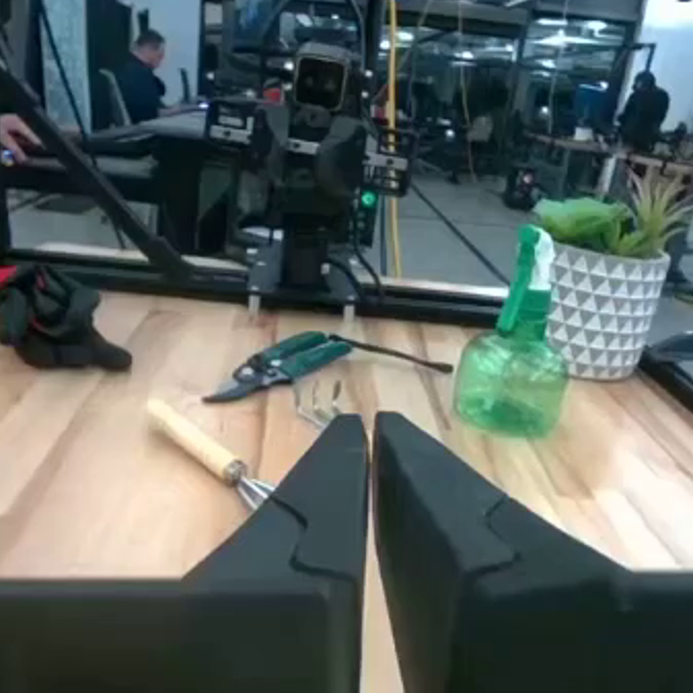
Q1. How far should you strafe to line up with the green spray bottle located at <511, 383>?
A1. Maybe 144 mm to the right.

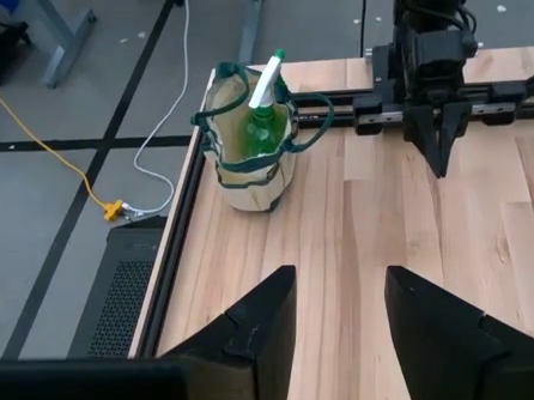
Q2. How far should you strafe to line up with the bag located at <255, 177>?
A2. Maybe 82 mm to the left.

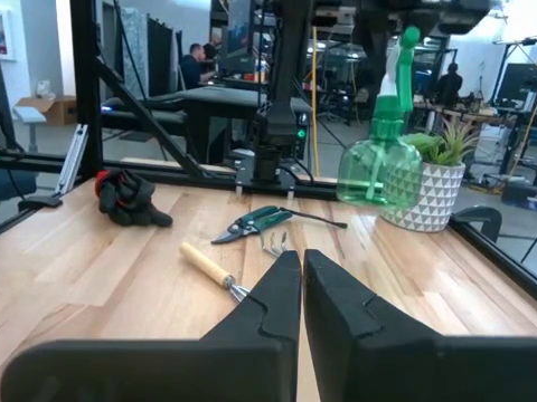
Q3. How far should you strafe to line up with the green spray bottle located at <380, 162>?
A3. Maybe 95 mm to the right.

